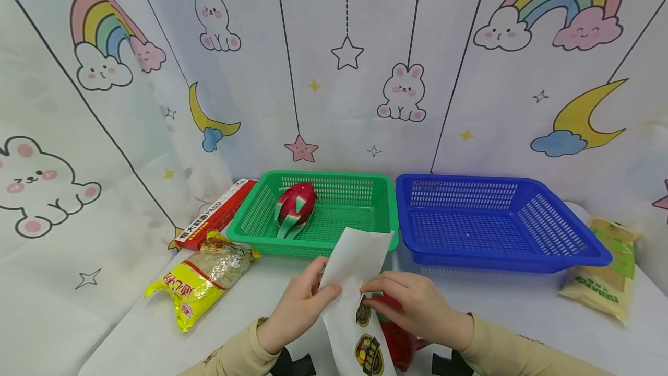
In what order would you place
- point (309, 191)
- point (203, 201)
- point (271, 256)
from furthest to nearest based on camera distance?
point (203, 201) > point (309, 191) > point (271, 256)

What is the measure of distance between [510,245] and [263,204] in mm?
599

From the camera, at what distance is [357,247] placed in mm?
310

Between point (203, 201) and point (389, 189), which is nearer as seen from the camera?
point (389, 189)

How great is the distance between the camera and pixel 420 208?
2.182 ft

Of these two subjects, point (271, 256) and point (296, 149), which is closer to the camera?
point (271, 256)

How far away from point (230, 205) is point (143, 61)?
39.6 cm

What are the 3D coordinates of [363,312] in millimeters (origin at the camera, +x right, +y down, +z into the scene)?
(41, 184, 325)

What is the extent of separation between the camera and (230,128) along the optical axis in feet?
2.338

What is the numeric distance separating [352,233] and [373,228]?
33.3 cm

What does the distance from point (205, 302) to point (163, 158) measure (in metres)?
0.349

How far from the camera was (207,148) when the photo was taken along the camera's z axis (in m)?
0.679

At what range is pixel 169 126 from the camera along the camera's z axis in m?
0.559

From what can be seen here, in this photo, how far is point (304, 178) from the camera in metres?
0.683

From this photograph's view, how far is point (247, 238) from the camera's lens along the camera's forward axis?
0.527 m

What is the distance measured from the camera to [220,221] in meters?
0.632

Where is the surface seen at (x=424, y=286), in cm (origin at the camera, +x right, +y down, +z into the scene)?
(11.2, 13.4, 30.0)

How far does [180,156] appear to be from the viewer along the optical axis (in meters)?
0.594

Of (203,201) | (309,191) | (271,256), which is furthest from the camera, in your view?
(203,201)

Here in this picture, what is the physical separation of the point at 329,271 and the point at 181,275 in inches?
13.66

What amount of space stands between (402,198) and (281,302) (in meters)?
0.372

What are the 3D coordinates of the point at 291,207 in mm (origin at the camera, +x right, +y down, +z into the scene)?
(-98, 51, 589)
